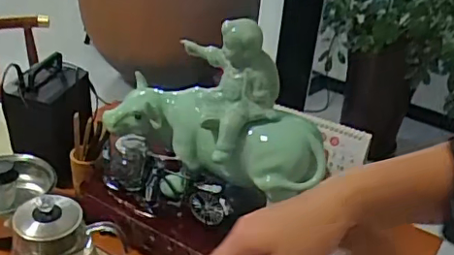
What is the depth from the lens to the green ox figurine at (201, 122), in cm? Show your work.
Edge pixels: (182, 40), (276, 201)
True span across the view ≈ 26.3 cm
Span in pixels = √((276 - 182)² + (201 - 40)²) = 186 px
Focal length ≈ 540 px
Distance from the camera = focal length × true span / span in pixels = 540 × 26.3 / 186 = 76.4 cm
